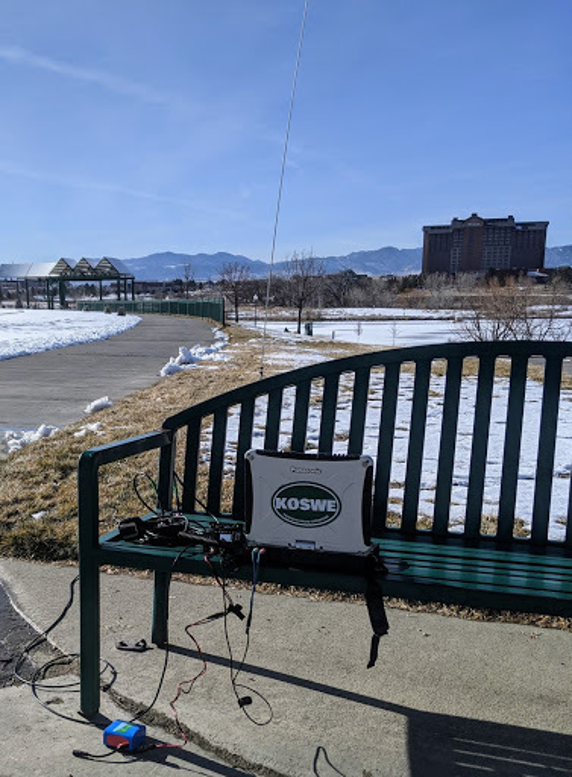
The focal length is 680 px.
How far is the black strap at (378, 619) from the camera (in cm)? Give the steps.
Opposite edges: (371, 570), (374, 666)
Actual size ≈ 28.1 cm
Size in the image = sqrt((374 - 371)^2 + (666 - 570)^2) = 96 px
Depth = focal length * actual size / size in the image = 680 * 28.1 / 96 = 199.0 cm
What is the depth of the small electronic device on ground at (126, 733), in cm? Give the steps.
Opposite edges: (102, 735), (145, 735)
Actual size ≈ 13.1 cm
Size in the image = 145 - 102 = 43 px
Depth = focal length * actual size / size in the image = 680 * 13.1 / 43 = 207.2 cm
